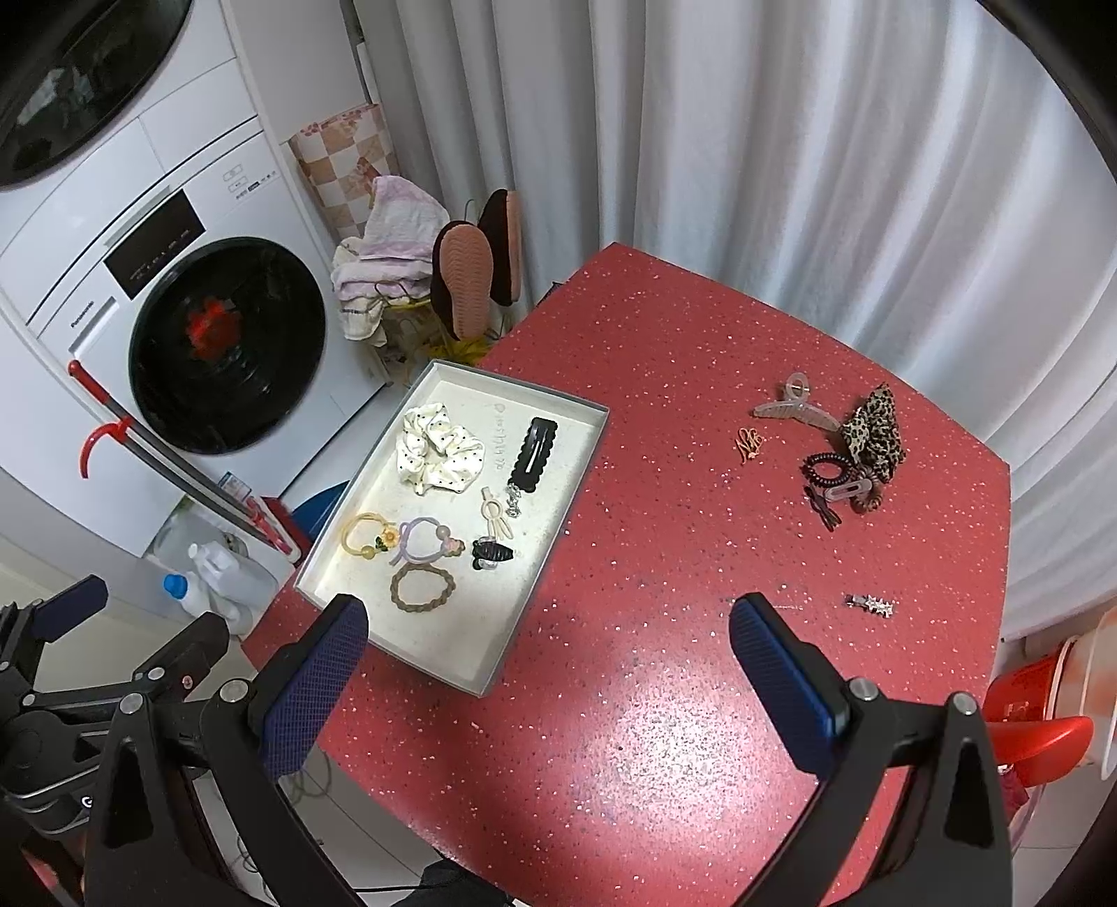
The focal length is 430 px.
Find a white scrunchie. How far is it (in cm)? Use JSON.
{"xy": [436, 451], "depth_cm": 43.4}
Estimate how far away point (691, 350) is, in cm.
49.8
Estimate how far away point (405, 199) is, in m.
0.633
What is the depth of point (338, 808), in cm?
68.9
